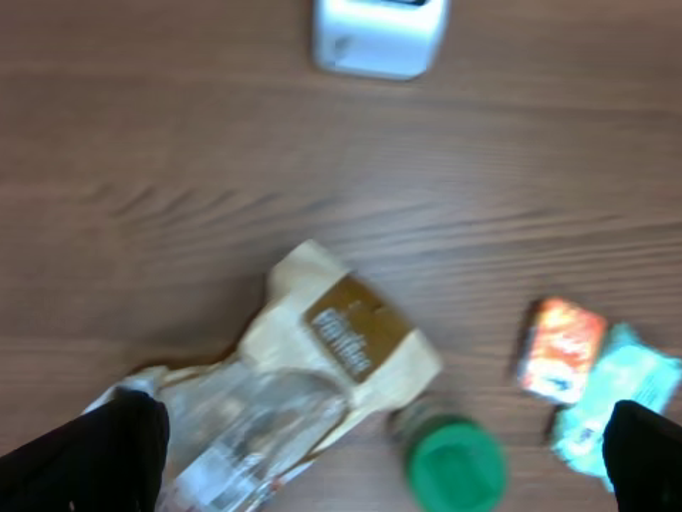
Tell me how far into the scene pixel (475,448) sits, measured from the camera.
about 11.5 inches

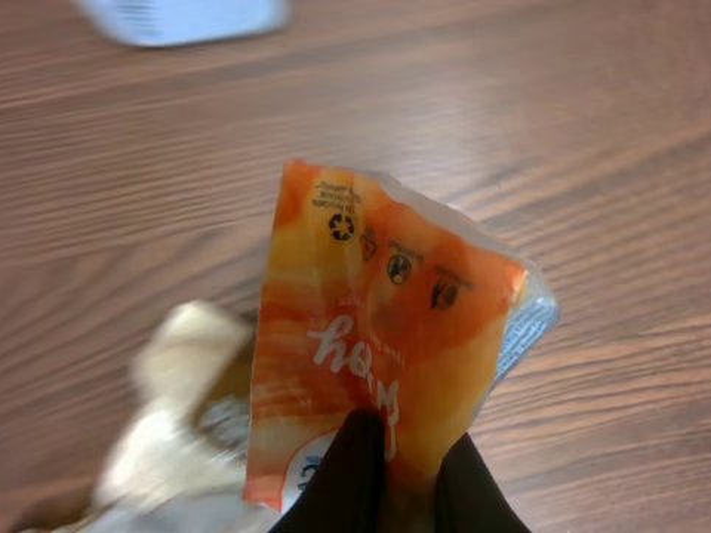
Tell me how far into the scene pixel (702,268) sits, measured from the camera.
about 11.3 inches

